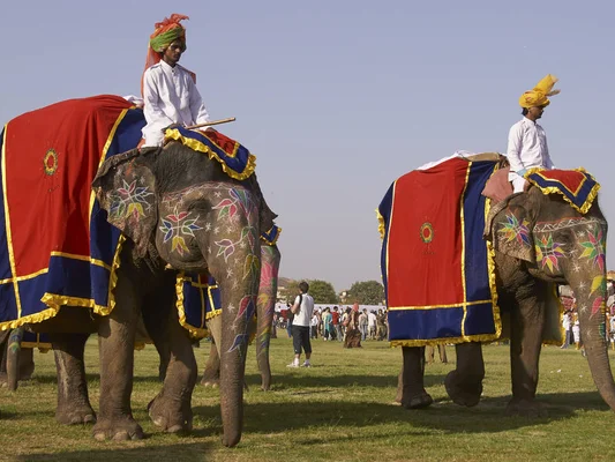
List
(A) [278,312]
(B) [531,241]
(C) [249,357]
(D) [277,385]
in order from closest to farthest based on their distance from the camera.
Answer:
(B) [531,241], (D) [277,385], (C) [249,357], (A) [278,312]

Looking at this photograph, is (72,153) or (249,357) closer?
(72,153)

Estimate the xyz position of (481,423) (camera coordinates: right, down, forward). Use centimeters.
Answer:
(187, 206, 1181)

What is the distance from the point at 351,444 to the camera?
9.61 metres

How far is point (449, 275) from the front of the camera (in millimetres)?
13360

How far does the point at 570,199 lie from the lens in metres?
12.1

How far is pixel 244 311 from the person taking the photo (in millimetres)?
8660

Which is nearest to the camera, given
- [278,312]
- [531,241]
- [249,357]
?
[531,241]

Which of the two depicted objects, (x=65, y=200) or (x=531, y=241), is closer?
(x=65, y=200)

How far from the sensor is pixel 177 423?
32.9 feet

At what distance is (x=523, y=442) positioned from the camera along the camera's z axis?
10002 millimetres

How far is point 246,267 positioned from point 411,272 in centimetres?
544

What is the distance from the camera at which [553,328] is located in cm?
1379

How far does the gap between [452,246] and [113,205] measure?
16.6 feet

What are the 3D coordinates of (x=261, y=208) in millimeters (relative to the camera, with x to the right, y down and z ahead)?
(-409, -199, 9731)

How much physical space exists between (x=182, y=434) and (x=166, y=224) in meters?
1.97

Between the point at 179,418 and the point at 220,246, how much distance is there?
2030 millimetres

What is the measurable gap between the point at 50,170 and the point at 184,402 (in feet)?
8.18

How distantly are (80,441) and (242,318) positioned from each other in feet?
7.29

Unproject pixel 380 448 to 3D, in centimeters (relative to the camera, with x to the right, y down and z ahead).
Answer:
(62, 185, 936)

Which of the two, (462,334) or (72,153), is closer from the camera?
(72,153)

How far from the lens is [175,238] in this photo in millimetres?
9358

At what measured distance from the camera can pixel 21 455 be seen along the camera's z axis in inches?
346
